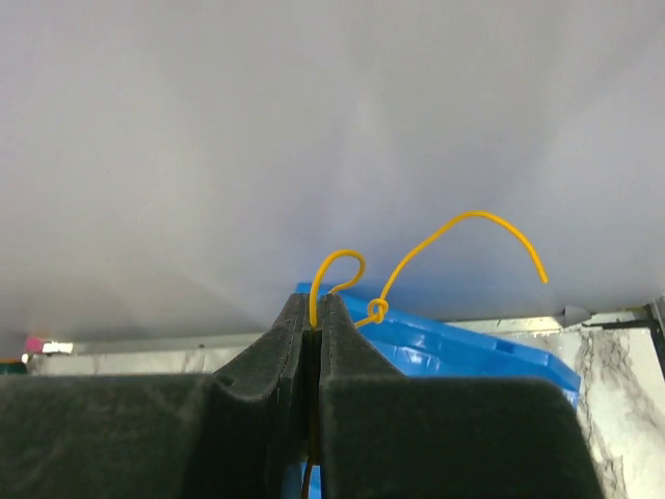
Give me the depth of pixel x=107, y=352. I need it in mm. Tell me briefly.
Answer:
It's roughly 502 mm from the lens.
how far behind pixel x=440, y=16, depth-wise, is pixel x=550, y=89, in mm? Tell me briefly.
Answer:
Pixel x=550, y=89 sits 27 mm further back.
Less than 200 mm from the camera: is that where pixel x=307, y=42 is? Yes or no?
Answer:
yes
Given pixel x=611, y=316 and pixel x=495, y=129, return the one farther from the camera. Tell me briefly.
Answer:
My answer is pixel x=611, y=316.
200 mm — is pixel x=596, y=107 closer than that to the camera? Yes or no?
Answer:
yes
